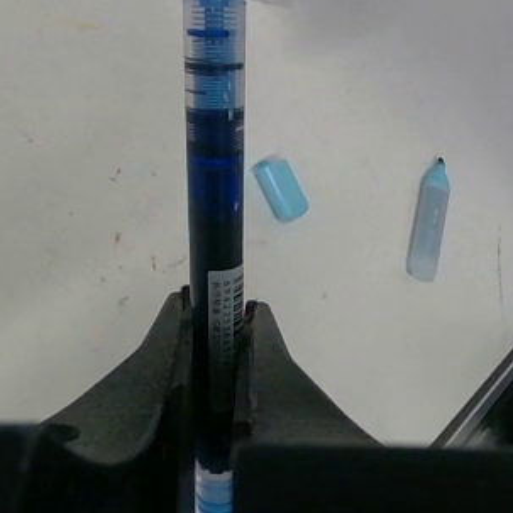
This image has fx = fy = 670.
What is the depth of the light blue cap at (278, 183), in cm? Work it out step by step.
Real span ≈ 4.5 cm
Endpoints: (266, 160), (297, 218)
Apparent span = √((297 - 266)² + (218 - 160)²) = 66 px
Depth = focal length × real span / apparent span = 670 × 4.5 / 66 = 45.7 cm
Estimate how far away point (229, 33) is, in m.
0.103
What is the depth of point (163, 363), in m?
0.103
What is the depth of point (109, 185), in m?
0.405
